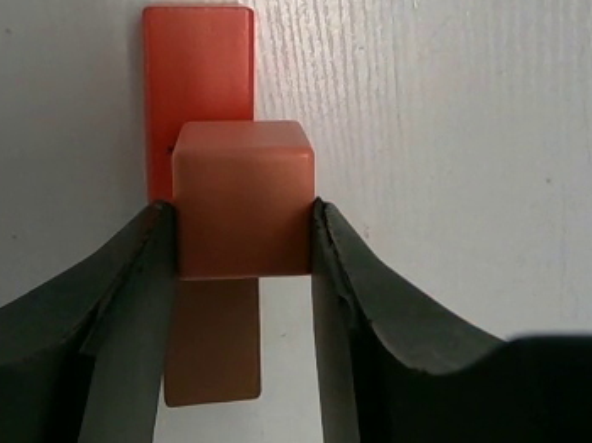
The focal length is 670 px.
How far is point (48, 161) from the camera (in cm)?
20.8
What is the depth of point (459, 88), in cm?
22.2
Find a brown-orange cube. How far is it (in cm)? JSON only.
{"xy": [244, 173], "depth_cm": 14.2}
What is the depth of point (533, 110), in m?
0.227
